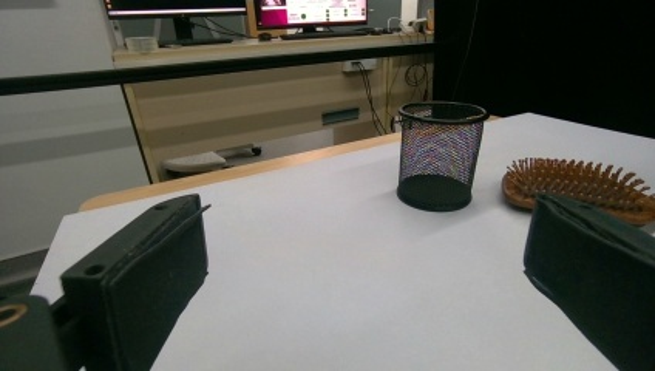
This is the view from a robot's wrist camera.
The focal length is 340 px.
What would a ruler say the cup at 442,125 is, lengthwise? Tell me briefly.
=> The length of the cup at 442,125 is about 12.4 cm.
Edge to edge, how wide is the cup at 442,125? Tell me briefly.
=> The cup at 442,125 measures 7.6 cm across.
